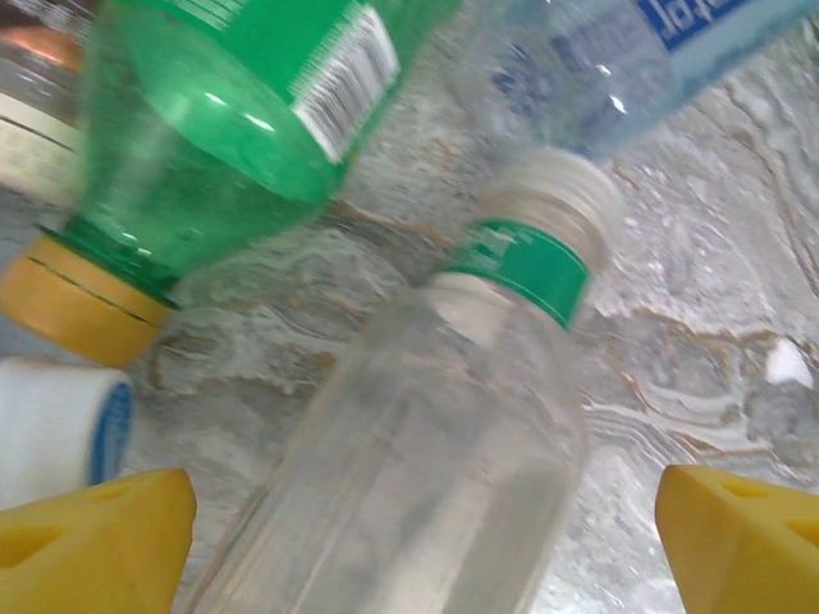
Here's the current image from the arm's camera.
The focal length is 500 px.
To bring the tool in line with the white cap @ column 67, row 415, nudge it left.
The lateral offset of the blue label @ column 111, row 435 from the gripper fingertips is 6 cm left.
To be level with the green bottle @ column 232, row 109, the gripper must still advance 4 cm.
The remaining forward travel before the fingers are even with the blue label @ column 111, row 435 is 1 cm.
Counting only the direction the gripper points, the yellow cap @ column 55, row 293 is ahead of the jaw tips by 2 cm.
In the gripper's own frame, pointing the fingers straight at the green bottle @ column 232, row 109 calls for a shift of 4 cm left and 6 cm up.
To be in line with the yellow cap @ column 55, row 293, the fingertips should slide 7 cm left.
